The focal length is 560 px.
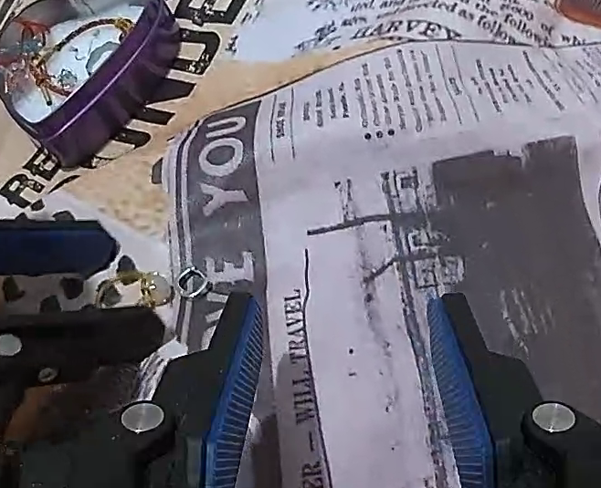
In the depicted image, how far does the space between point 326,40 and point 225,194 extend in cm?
10.2

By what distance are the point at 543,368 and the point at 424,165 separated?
0.078 meters

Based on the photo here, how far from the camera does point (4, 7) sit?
1.058ft

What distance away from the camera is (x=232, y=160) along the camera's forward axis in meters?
0.189

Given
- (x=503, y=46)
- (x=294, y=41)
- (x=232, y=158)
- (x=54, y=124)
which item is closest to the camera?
(x=232, y=158)

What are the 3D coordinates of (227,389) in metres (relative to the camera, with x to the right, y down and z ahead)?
(-0.012, 0.025, 0.093)

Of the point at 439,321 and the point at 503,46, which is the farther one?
the point at 503,46

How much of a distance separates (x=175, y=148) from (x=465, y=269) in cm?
10.8

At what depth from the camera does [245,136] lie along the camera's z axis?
19.3 cm

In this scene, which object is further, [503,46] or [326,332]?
[503,46]

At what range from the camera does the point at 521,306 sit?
16.5cm

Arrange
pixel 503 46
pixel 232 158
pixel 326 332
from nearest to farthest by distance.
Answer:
pixel 326 332 < pixel 232 158 < pixel 503 46

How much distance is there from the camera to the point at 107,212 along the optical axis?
18.9 centimetres

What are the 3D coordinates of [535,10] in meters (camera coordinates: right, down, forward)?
(0.107, -0.105, 0.226)

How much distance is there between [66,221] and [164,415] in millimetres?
113

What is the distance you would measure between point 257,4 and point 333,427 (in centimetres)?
21.8

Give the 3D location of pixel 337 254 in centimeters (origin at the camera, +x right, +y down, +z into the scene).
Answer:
(1.1, 0.3, 17.6)

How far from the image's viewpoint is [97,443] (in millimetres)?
77

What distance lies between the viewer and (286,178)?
0.187 m

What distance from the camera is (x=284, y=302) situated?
0.552 feet

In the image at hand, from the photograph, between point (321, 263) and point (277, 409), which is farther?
point (321, 263)

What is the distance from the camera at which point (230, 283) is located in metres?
0.176

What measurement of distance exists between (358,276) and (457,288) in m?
0.031
